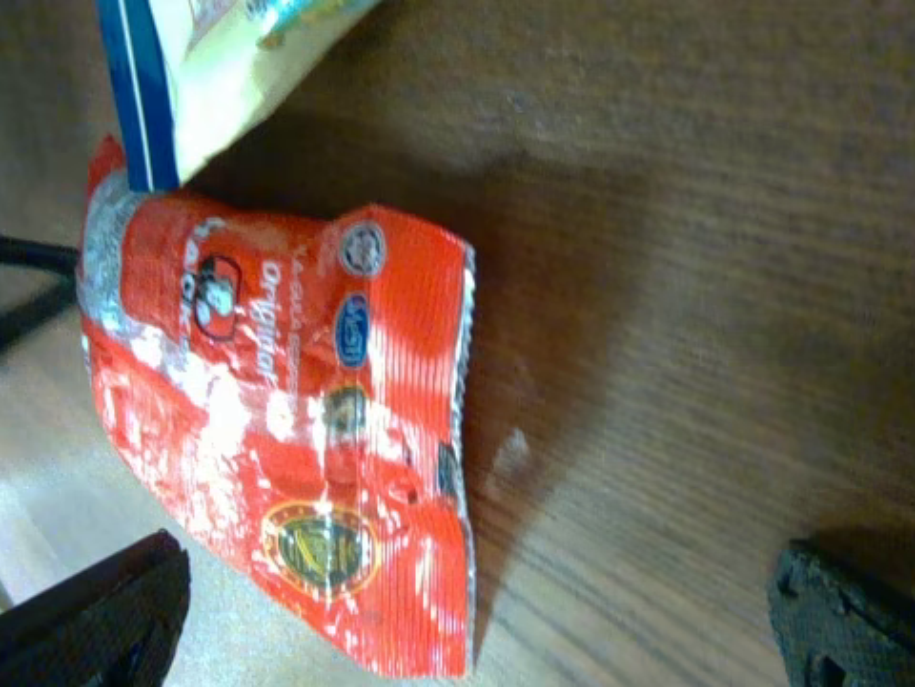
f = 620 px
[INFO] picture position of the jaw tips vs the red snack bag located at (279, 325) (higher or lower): lower
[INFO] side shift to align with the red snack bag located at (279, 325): left: 4 cm
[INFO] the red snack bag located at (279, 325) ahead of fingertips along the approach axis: 4 cm
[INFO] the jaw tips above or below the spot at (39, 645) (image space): above
